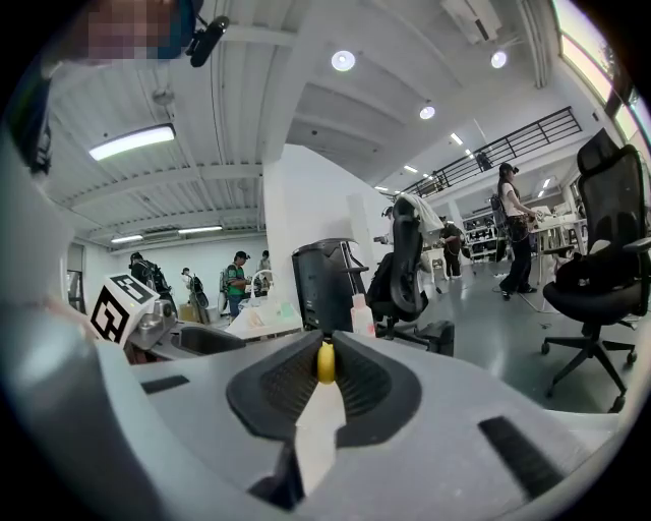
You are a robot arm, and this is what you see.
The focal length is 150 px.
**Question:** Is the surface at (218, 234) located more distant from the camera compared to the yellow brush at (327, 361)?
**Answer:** Yes.

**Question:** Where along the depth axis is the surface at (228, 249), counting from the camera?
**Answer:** Roughly 404.6 cm.

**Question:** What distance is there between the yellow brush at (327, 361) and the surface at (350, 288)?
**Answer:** Roughly 146.9 cm.

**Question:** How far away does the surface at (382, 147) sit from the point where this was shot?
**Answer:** Roughly 528.1 cm.

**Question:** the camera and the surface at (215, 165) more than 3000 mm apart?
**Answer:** No.

